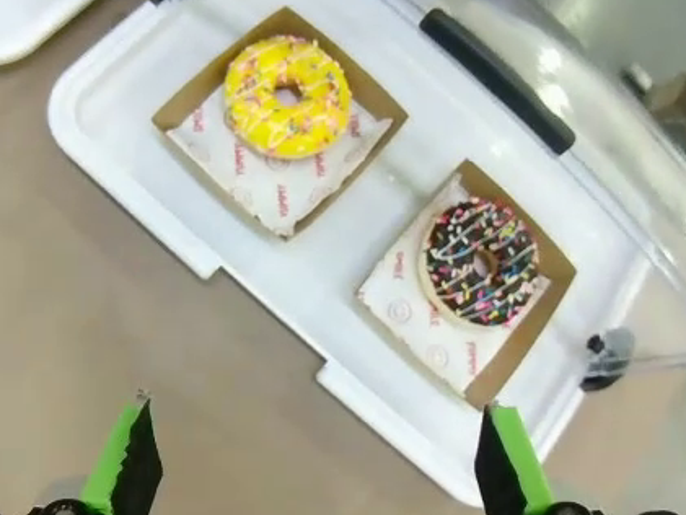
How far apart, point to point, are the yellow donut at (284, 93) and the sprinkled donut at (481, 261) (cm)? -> Approximately 19.5 cm.
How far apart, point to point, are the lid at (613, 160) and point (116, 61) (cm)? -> Approximately 33.7 cm.
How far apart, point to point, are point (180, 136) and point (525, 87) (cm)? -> Approximately 24.8 cm.
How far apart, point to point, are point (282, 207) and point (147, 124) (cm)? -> Approximately 11.6 cm.
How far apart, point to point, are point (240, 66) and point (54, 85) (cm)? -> Approximately 14.6 cm.
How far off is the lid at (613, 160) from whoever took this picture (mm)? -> Approximately 289 mm.
